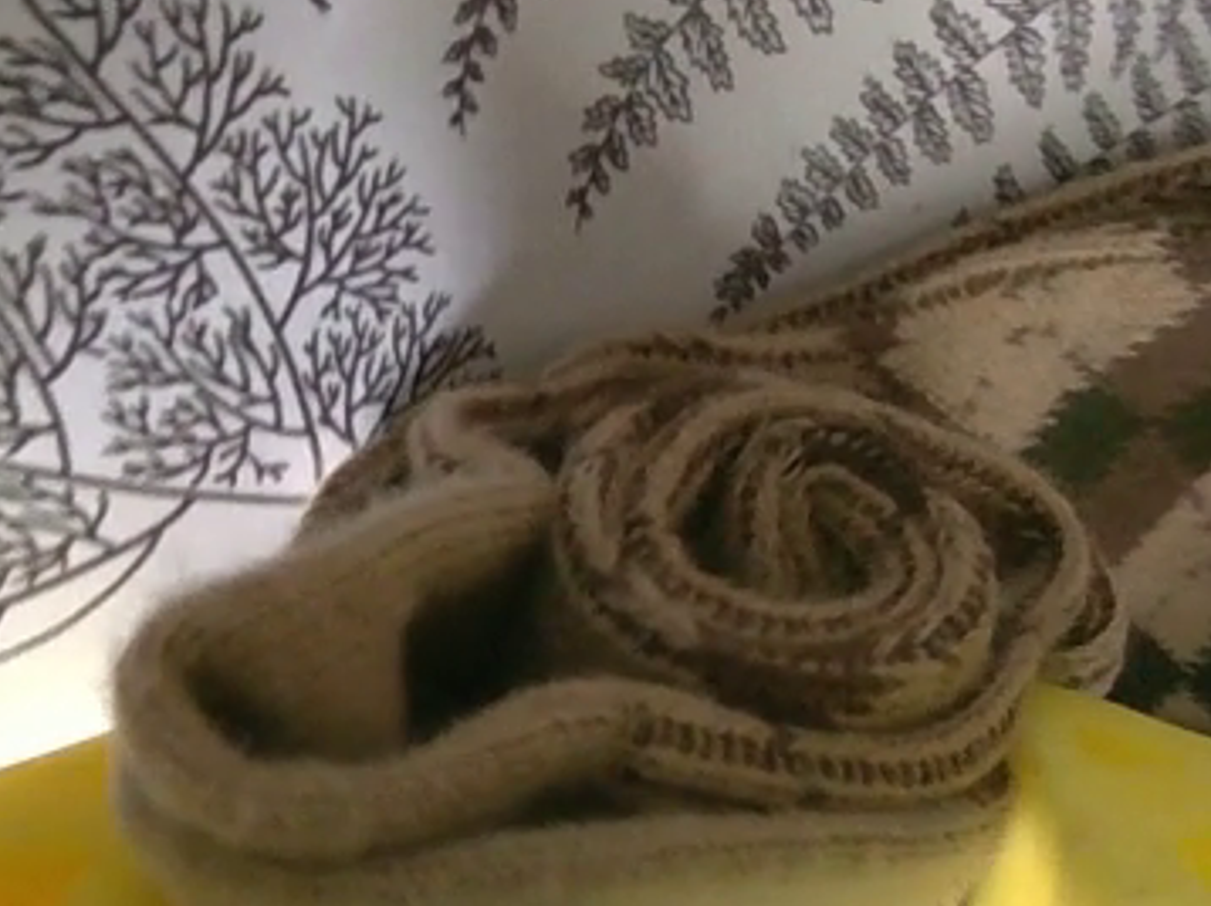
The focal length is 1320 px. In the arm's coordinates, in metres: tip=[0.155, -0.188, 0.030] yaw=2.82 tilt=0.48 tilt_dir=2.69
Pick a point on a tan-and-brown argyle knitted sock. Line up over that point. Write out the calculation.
Tan-and-brown argyle knitted sock: at (583, 762)
Spot straight below the gripper: (625, 754)
Gap right in the image ≈ -0.010 m
Gap up in the image ≈ 0.022 m
Image right, in the arm's axes = (cos(yaw), sin(yaw)) = (cos(2.82), sin(2.82)) = (-0.949, 0.316)
Image up, in the arm's axes = (-sin(yaw), cos(yaw)) = (-0.316, -0.949)
Move = gap right · image right + gap up · image up = -0.010 · (-0.949, 0.316) + 0.022 · (-0.316, -0.949) = (0.003, -0.024) m
New position = tip + move = (0.155, -0.188) + (0.003, -0.024) = (0.158, -0.212) m
Distance to move = √(0.003² + (-0.024)²) = 0.024 m
Already lined up (within 0.02 m)? 0.024 ≥ 0.02, so no
